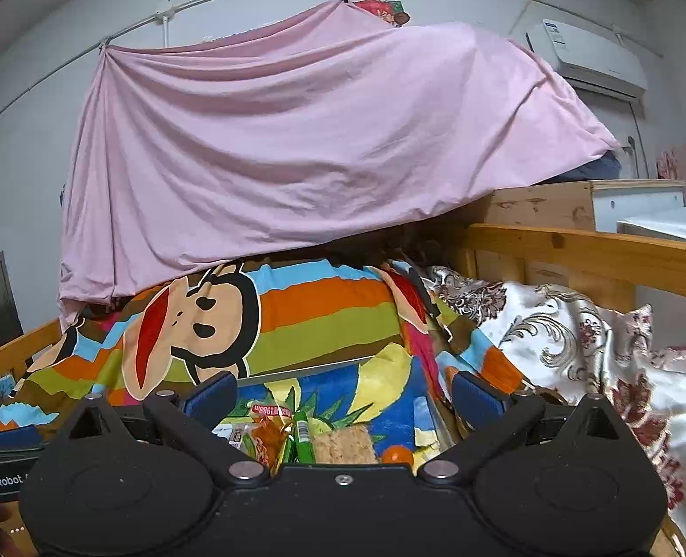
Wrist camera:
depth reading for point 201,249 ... 74 centimeters
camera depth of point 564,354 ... 32 centimeters
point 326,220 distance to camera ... 70 centimeters
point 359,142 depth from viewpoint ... 65 centimeters
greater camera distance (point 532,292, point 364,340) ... point 364,340
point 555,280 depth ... 44 centimeters
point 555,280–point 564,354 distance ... 16 centimeters
